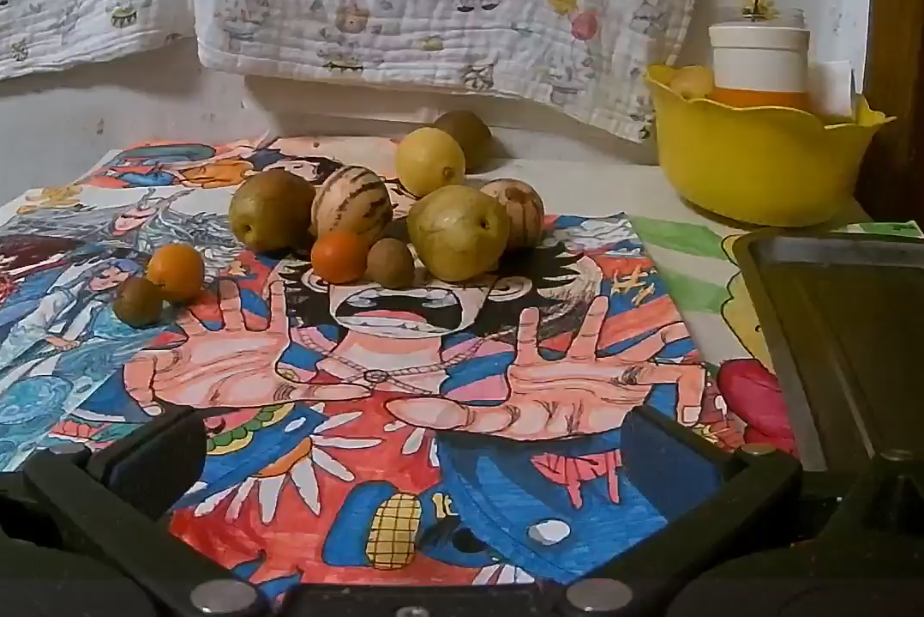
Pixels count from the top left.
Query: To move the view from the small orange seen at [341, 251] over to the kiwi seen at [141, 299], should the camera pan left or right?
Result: Left.
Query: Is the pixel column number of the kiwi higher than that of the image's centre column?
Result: No.
